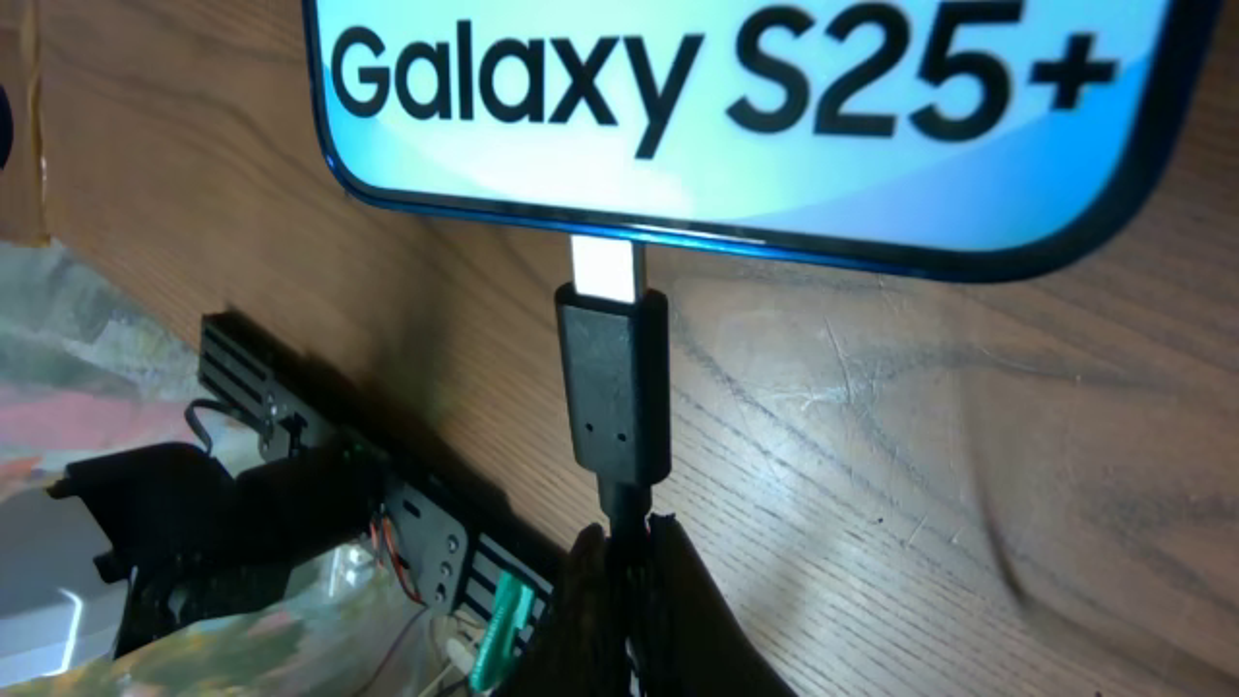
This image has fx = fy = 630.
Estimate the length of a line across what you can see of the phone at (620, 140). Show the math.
Real span ≈ 7.4 cm
Edges: (322, 140), (1172, 140)
Apparent span = 1172 - 322 = 850 px
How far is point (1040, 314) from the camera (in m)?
0.212
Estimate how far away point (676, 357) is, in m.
0.290
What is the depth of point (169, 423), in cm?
89.3
